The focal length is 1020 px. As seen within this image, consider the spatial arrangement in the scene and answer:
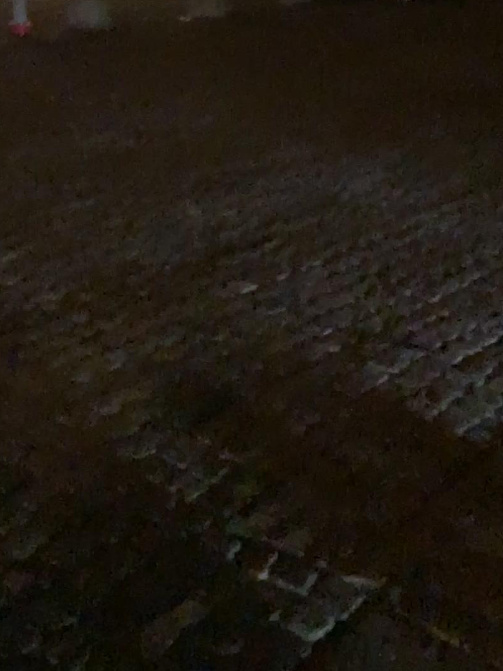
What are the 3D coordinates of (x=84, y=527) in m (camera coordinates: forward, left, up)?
(2.28, 0.37, -0.42)

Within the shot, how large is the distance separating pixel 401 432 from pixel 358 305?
2.80 ft

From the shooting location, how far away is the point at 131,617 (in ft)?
6.67

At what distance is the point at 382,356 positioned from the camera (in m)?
3.16

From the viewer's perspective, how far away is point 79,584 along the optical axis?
6.94 feet

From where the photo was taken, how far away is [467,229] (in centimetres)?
431

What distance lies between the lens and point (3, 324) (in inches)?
128

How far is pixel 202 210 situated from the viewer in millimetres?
4378

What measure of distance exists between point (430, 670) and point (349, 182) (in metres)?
3.20

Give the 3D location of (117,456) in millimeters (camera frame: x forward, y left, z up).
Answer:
(2568, 333, -298)

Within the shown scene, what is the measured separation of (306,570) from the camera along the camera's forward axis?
2206 mm

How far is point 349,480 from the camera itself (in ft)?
8.29

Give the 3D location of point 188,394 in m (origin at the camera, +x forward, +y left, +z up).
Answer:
(2.89, 0.18, -0.17)

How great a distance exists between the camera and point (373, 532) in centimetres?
234
